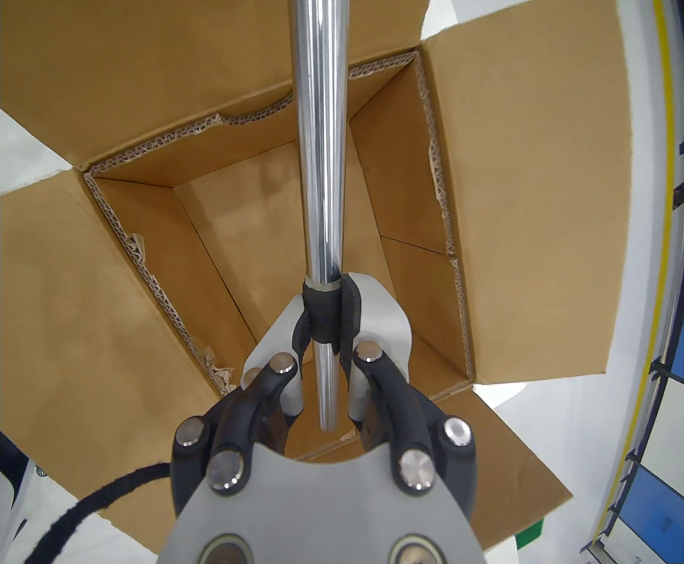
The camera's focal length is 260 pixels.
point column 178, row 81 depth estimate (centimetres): 12
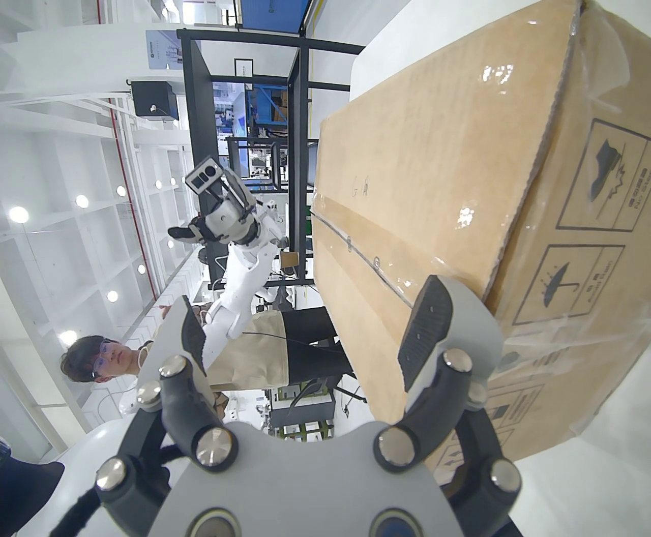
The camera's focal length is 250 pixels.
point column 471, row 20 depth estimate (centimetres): 25
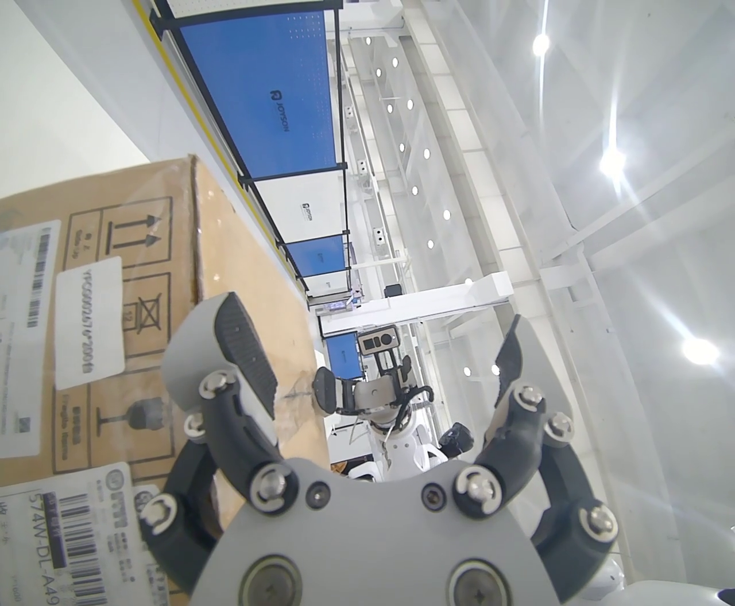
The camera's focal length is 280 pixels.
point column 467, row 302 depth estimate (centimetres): 562
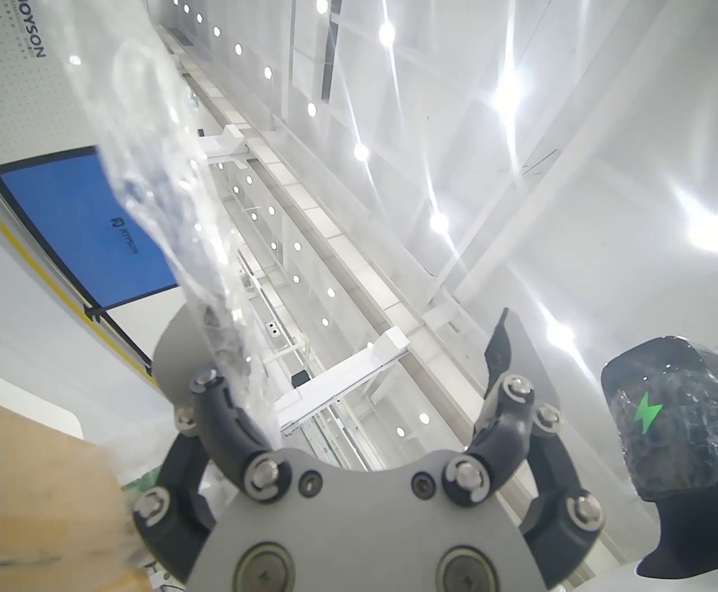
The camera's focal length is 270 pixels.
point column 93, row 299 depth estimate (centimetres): 224
